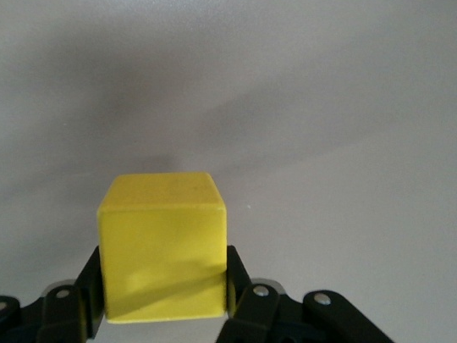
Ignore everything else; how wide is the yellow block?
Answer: 1.9in
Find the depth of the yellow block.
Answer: 4.9in
